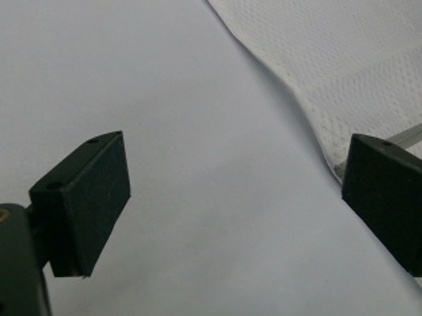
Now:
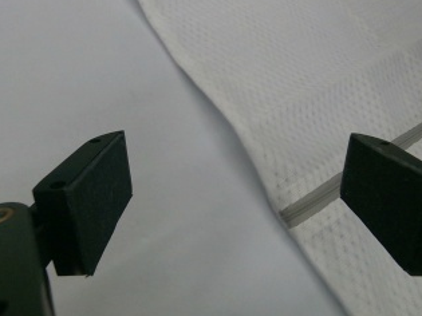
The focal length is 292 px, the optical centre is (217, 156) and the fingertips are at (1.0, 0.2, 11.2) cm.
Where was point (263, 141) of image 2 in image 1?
[318, 104]
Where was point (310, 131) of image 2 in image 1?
[358, 101]
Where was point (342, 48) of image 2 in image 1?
[383, 34]
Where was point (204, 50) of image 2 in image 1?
[258, 28]
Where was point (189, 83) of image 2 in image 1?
[246, 54]
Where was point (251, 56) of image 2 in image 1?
[300, 36]
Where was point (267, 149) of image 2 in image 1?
[321, 112]
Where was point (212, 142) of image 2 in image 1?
[267, 106]
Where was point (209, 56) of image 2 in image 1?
[263, 34]
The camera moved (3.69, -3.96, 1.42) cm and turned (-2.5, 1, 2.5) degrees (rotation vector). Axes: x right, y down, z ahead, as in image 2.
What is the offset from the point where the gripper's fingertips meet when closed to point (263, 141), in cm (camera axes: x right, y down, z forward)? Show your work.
In image 1: (318, 104)
Lens distortion: small
Without the rotation = (318, 104) rotated by (2.5, -1, -2.5) degrees = (311, 87)
Shift in y = 87 - 141 = -54 px
Pixels from centre = 87 - 156 = -69 px
Depth = (focal length * move down - pixels from centre * move ahead) / shift = (292 * (-3.96) - (-69) * 1.42) / (-54) = (-1156.32 - (-97.98)) / (-54) = -1058.34 / (-54) = 19.6 cm
Right of the camera = (x - centre x) * depth / focal length = (263 - 217) * 19.6 / 292 = 3.1 cm
Down from the camera = (y - centre y) * depth / focal length = (141 - 156) * 19.6 / 292 = -1.0 cm
Offset = (right, down, depth) - fingertips = (3.1, -1.0, 19.6) - (1.0, 0.2, 11.2) = (2.1, -1.2, 8.4) cm
Is that point where the fingertips would close? no
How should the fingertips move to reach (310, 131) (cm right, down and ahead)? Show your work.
In image 1: (358, 101)
Lens distortion: small
Without the rotation = (358, 101) rotated by (2.5, -1, -2.5) degrees = (350, 82)
Shift in y = 82 - 131 = -49 px
Pixels from centre = 82 - 156 = -74 px
Depth = (focal length * move down - pixels from centre * move ahead) / shift = (292 * (-3.96) - (-74) * 1.42) / (-49) = (-1156.32 - (-105.08)) / (-49) = -1051.24 / (-49) = 21.5 cm
Right of the camera = (x - centre x) * depth / focal length = (310 - 217) * 21.5 / 292 = 6.8 cm
Down from the camera = (y - centre y) * depth / focal length = (131 - 156) * 21.5 / 292 = -1.8 cm
Offset = (right, down, depth) - fingertips = (6.8, -1.8, 21.5) - (1.0, 0.2, 11.2) = (5.8, -2.0, 10.3) cm
Is that point where the fingertips would close? no
